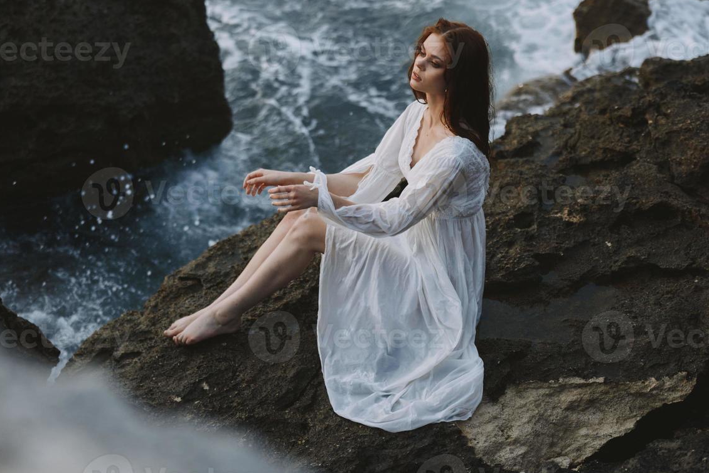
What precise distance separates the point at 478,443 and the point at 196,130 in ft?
14.6

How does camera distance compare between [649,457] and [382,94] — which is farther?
[382,94]

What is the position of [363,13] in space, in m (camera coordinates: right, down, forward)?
(0.11, -2.60, 10.19)

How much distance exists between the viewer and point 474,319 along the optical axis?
4046 millimetres

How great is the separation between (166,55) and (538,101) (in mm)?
3396

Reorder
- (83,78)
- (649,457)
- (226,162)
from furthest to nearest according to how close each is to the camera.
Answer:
(226,162), (83,78), (649,457)

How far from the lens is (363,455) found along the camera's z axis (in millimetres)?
3675

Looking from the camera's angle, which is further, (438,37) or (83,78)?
(83,78)

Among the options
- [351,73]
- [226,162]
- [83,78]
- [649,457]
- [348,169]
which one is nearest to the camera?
[649,457]

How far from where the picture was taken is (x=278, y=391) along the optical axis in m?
3.97

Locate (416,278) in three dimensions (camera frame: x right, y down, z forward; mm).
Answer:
(278, 190, 3986)

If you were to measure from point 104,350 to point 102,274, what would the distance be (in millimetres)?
2110

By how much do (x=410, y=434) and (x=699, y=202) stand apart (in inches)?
82.3

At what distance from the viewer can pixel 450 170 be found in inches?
145

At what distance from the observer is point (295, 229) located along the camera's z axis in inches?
158

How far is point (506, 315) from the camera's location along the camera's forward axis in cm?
429

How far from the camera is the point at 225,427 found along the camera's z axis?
385 centimetres

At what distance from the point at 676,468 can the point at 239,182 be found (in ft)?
15.7

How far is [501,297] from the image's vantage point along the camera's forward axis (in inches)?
173

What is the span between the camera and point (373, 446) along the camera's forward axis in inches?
145

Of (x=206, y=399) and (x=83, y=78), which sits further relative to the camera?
(x=83, y=78)

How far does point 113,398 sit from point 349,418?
3.59 ft

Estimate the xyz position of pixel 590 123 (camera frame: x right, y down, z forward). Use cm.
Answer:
(141, -68, 532)
